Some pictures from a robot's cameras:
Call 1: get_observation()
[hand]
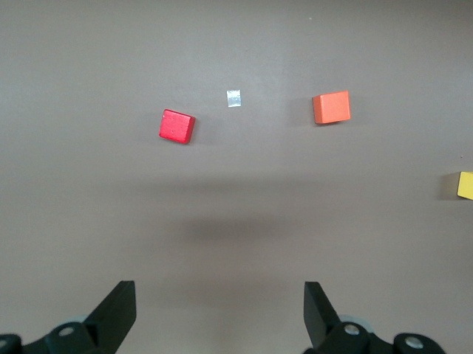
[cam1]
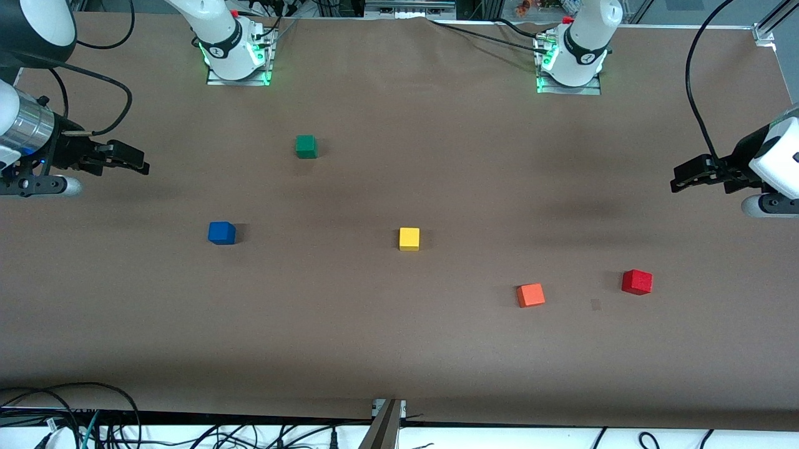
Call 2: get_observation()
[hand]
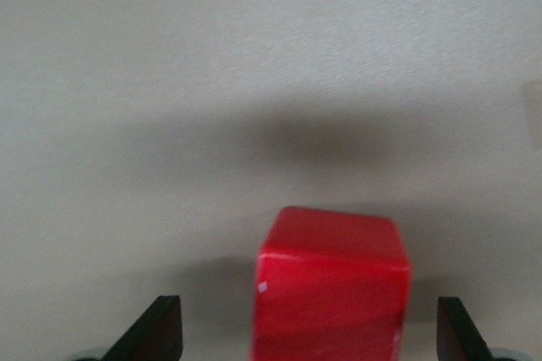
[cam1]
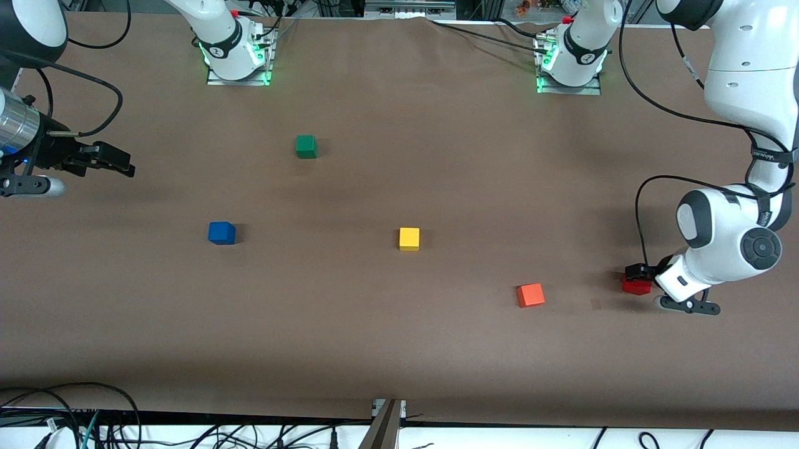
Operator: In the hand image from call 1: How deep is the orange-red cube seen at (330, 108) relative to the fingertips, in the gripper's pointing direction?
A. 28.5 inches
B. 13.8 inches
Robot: B
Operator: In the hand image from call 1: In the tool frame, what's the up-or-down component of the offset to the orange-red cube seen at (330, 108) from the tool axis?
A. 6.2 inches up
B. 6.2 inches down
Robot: A
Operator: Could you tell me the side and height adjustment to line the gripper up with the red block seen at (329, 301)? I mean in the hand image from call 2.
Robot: 0.3 inches right and 0.5 inches up
